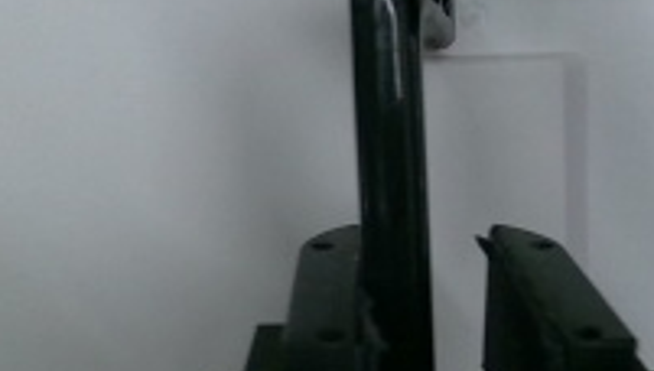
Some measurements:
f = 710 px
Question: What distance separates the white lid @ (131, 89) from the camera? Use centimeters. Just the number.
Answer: 11.8

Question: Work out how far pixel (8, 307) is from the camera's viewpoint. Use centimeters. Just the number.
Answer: 11.8

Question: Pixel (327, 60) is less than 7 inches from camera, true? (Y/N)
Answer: Y

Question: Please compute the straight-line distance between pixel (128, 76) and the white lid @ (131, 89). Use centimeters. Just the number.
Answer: 0.2

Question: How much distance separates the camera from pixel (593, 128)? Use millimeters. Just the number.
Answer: 133

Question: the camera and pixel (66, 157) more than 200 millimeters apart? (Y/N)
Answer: N

